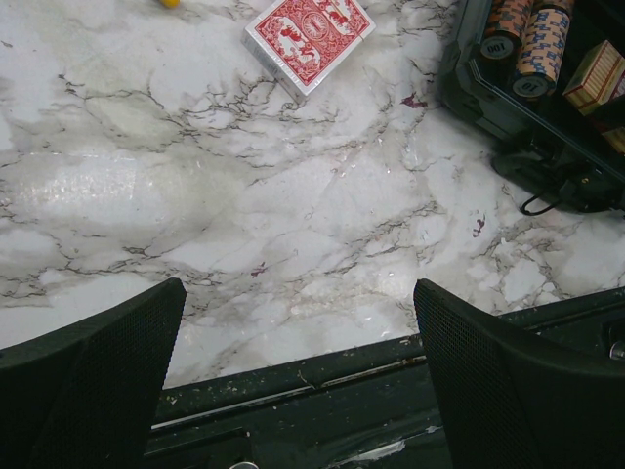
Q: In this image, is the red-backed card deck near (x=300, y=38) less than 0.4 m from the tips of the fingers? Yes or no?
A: yes
